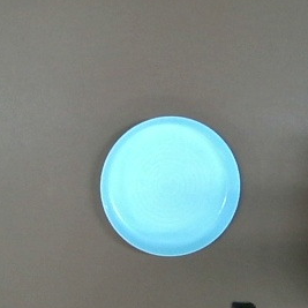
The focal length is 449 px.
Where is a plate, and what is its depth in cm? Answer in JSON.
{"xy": [169, 183], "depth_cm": 60.6}
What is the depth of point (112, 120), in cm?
60.7
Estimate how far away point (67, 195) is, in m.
0.606
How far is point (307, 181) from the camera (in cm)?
62.0
